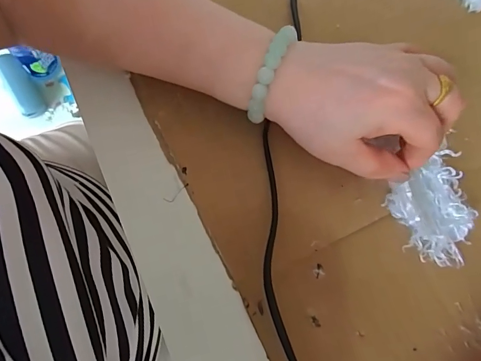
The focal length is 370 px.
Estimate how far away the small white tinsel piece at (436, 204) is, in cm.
25.4
